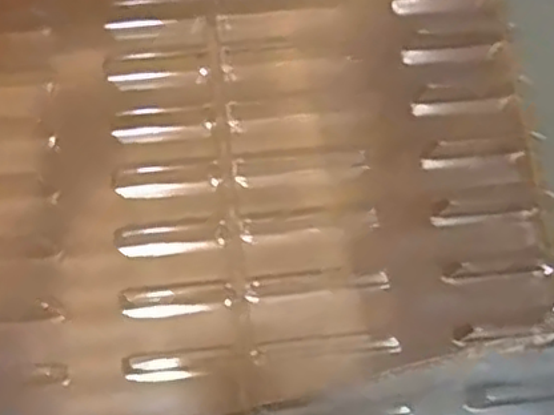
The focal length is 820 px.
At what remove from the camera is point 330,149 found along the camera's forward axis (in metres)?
0.516

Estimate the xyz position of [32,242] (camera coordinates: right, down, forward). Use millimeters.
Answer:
(-153, 22, 501)

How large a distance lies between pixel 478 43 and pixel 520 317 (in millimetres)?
179

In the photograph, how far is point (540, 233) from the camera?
1.641 feet

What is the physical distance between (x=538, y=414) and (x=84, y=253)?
0.956ft

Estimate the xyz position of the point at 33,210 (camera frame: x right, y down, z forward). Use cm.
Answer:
(-15.2, 0.2, 50.1)

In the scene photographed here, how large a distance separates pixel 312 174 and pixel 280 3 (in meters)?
0.126

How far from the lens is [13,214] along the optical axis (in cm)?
49.8

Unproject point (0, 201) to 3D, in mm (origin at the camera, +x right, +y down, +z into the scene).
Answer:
(-171, -3, 496)

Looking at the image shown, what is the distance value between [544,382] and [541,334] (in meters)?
0.028

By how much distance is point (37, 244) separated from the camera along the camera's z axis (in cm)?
50.2

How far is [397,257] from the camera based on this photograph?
0.499 m

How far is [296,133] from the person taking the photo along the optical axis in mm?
517

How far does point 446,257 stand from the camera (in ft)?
1.638

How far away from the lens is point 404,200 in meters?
0.510

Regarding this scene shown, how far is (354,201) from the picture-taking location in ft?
1.661
